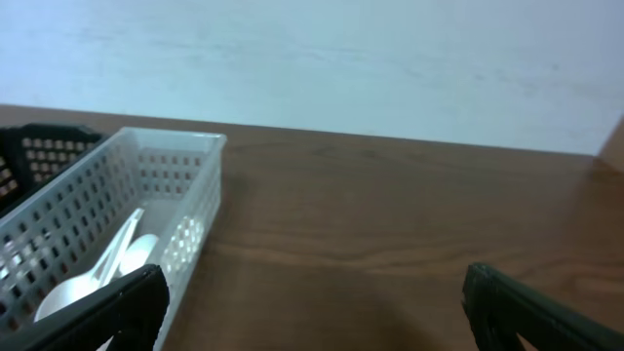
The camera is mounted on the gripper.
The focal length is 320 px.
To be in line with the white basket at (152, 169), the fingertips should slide 7.4in to the left.
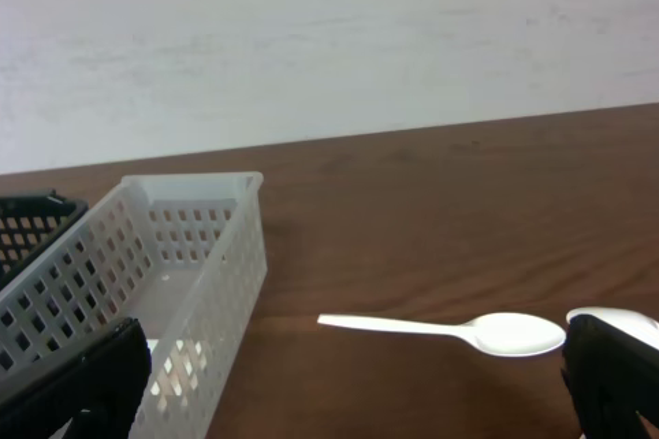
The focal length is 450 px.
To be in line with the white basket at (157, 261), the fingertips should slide 6.7in to the left.
